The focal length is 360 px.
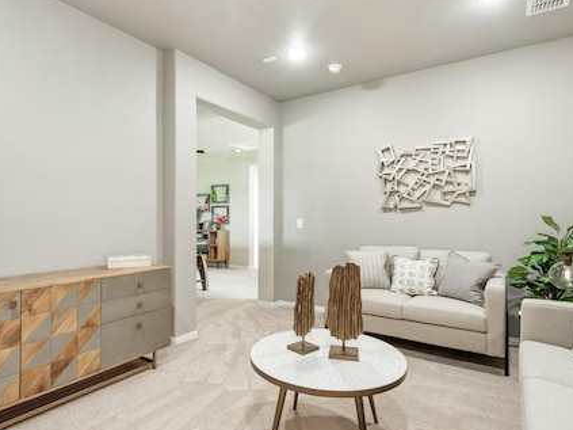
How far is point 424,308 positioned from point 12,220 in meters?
3.13

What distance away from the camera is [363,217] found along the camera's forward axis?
13.9 ft

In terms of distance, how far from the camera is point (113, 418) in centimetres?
204

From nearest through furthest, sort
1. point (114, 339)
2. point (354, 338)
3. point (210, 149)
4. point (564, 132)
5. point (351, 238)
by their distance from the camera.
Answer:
point (354, 338) < point (114, 339) < point (564, 132) < point (351, 238) < point (210, 149)

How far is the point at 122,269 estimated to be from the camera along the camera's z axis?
271cm

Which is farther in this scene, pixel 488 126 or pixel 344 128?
pixel 344 128

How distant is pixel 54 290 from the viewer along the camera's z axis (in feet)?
6.95

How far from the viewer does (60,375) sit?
213 cm

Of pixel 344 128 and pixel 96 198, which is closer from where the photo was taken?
pixel 96 198

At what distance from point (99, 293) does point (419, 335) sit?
2.51 m

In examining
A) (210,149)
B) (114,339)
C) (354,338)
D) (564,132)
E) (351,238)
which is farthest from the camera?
(210,149)

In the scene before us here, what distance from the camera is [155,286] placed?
275 centimetres

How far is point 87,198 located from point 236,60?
1978 millimetres

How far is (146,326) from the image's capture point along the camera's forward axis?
2.67 m

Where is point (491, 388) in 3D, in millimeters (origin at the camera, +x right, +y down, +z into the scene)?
(1419, 1209, 2516)

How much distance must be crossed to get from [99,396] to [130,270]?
0.85 metres

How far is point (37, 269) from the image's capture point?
244cm

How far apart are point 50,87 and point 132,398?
2.25 m

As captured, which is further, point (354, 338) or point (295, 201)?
point (295, 201)

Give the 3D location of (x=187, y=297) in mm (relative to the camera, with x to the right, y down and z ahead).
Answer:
(-961, 800, 3401)

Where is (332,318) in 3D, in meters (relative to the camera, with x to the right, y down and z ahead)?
(0.24, 0.53, 1.85)

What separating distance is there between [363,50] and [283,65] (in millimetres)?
829

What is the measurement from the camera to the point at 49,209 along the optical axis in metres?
2.53
